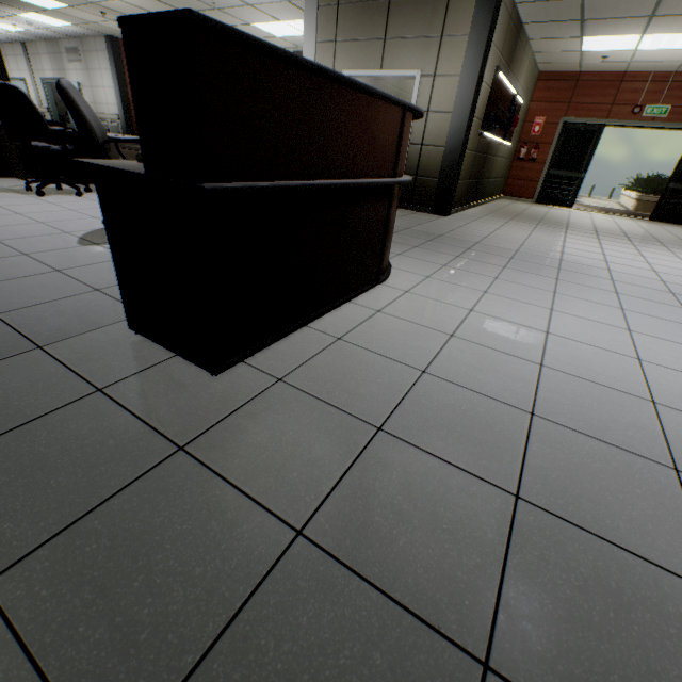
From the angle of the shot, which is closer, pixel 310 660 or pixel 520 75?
pixel 310 660

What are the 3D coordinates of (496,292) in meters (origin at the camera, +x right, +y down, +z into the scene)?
(1.30, -0.41, 2.87)

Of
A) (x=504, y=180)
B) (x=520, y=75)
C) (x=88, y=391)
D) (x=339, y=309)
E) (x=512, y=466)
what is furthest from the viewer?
(x=504, y=180)

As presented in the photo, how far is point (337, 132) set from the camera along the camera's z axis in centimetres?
167

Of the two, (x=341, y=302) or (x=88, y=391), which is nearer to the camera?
(x=88, y=391)

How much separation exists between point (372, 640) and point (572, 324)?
2.43 metres

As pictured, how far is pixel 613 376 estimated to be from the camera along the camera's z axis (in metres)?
1.84

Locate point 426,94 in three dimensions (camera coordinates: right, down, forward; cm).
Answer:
(146, -419, 580)

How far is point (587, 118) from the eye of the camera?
933 cm

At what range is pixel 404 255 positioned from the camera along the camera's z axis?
12.0 ft

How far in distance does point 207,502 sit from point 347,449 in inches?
18.8

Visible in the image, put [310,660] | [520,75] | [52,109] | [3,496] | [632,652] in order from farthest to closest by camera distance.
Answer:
[52,109] > [520,75] > [3,496] > [632,652] > [310,660]

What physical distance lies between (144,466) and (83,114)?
10.8 ft

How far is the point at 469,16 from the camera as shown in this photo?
16.8 feet

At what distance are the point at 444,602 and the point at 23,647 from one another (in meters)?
0.90

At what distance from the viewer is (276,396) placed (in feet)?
4.67

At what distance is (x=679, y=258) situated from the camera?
501 cm

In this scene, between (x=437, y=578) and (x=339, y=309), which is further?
(x=339, y=309)

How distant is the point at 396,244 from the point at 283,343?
269 cm

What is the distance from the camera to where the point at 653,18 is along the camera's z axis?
567cm

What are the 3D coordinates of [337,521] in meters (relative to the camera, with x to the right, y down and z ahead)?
(-0.01, 0.52, 0.98)

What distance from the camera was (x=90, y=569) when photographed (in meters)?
0.81

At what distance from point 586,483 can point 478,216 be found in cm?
665
